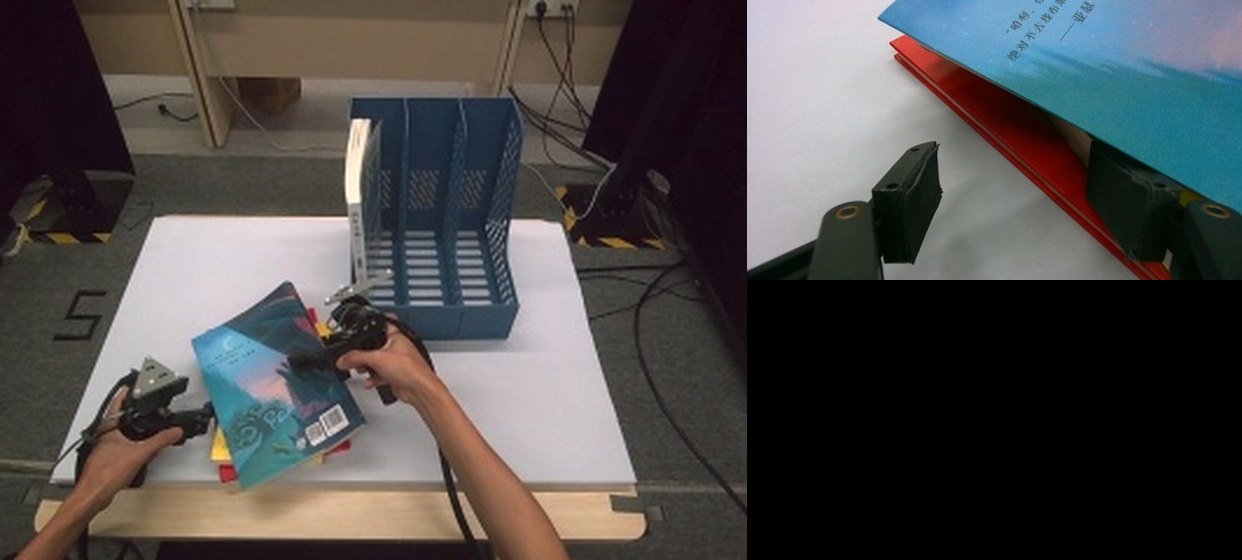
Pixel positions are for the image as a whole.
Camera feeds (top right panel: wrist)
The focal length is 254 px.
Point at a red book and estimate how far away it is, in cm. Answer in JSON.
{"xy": [998, 111], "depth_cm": 13.0}
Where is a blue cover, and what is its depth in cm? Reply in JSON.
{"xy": [1125, 76], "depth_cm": 9.4}
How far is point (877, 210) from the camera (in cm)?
6.6
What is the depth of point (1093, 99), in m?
0.089
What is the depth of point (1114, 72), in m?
0.095
